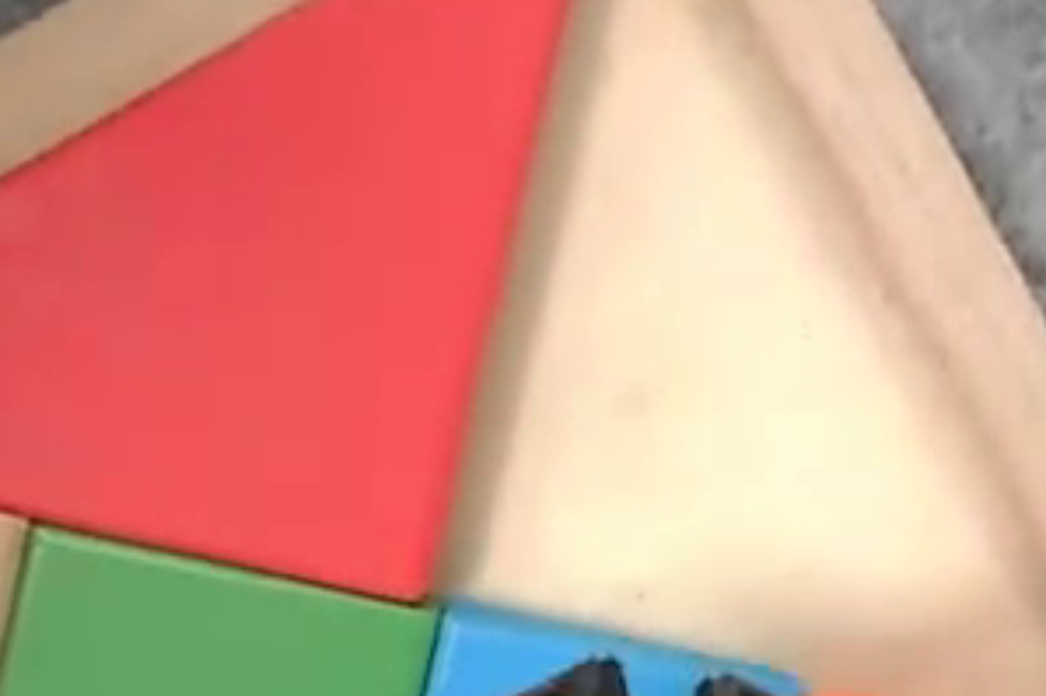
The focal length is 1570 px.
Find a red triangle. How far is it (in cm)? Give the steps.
Location: (197, 337)
Edges: (102, 120), (377, 592)
Size in pixels = √((377 - 102)² + (592 - 120)²) = 546 px
True size ≈ 4.7 cm
Depth = focal length × true size / size in pixels = 1570 × 4.7 / 546 = 13.5 cm
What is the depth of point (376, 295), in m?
0.140
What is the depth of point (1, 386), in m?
0.137
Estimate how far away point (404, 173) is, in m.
0.139
